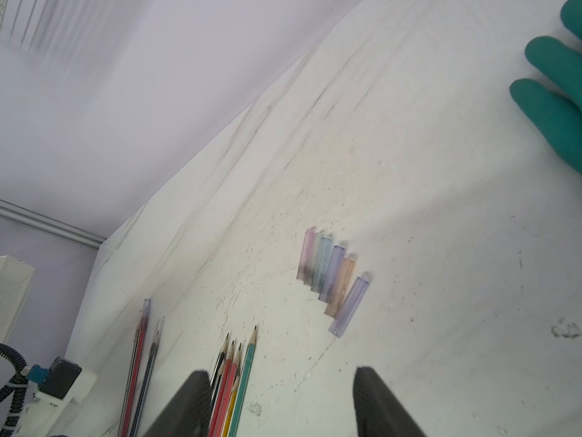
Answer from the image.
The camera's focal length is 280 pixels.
**Question:** Which way in the onboard image, up or down, gets the tool pointing at the red pencil at (220,415)?
**Answer:** down

**Question:** Can you confirm the red pencil at (220,415) lies to the right of the end effector?
**Answer:** No

**Question:** Distance the end effector must still advance to draw level with the red pencil at (220,415)? Use mm. Leave out the unit.
**Answer:** 104

